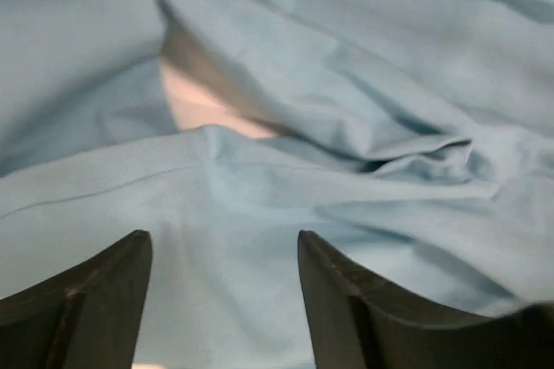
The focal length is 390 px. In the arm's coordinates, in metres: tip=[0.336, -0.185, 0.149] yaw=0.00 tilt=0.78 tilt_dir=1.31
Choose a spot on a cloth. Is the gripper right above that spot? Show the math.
Cloth: at (400, 67)
Going straight down, the gripper lands at: (184, 193)
Offset right in the picture ≈ 0.166 m
Offset up in the picture ≈ 0.091 m
Picture right, in the arm's axes = (cos(yaw), sin(yaw)) = (cos(0.00), sin(0.00)) = (1.000, 0.000)
Picture up, in the arm's axes = (-sin(yaw), cos(yaw)) = (0.000, 1.000)
Move = offset right · picture right + offset up · picture up = 0.166 · (1.000, 0.000) + 0.091 · (0.000, 1.000) = (0.166, 0.091) m
New position = tip + move = (0.336, -0.185) + (0.166, 0.091) = (0.502, -0.094) m
Length of the move = √(0.166² + 0.091²) = 0.189 m
Lined up (within 0.02 m)? 0.189 ≥ 0.02, so no
